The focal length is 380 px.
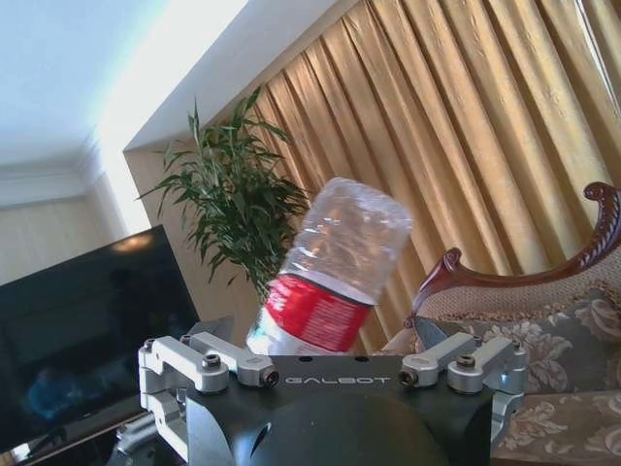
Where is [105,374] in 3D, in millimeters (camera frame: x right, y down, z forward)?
(-1210, 835, 2262)

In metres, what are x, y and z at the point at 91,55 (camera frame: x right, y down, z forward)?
(-1.107, -0.926, 1.937)

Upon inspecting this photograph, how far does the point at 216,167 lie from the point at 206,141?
380 millimetres

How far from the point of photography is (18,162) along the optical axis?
2662 mm

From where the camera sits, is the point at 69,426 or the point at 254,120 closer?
the point at 69,426

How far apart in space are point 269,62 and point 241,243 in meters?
1.153

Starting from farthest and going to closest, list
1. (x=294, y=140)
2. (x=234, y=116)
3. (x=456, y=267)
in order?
(x=294, y=140)
(x=234, y=116)
(x=456, y=267)

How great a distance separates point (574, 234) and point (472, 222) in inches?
18.65

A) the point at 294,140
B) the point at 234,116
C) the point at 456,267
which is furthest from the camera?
the point at 294,140

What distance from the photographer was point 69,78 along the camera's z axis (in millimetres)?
2036

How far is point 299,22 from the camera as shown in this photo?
6.734ft

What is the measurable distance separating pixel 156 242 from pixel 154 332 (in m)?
0.566

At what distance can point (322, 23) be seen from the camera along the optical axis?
2291 millimetres

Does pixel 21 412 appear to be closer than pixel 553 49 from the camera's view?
No

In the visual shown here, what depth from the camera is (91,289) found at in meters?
2.297

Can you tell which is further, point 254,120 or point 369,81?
point 254,120

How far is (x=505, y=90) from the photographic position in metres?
1.842

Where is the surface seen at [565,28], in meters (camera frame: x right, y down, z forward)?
(1.135, -0.908, 1.654)

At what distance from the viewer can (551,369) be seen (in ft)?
3.963

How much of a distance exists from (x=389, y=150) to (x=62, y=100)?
1.947 meters

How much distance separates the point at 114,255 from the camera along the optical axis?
2357mm

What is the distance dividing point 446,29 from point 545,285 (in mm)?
1376

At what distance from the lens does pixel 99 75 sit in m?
2.107
